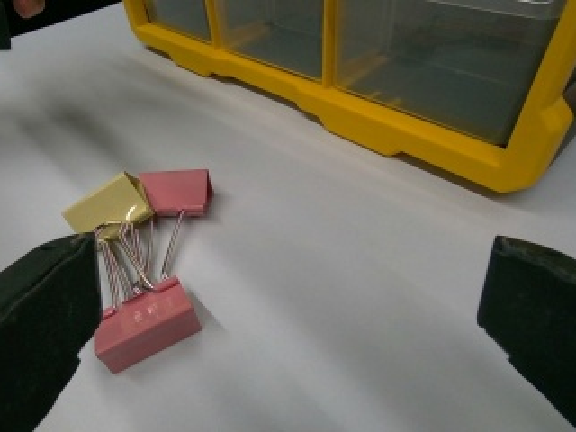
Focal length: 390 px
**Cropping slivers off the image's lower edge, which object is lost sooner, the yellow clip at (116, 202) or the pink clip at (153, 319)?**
The pink clip

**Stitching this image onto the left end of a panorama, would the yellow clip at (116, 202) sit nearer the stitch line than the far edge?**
No

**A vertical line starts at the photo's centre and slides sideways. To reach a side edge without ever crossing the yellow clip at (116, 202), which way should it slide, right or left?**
Right

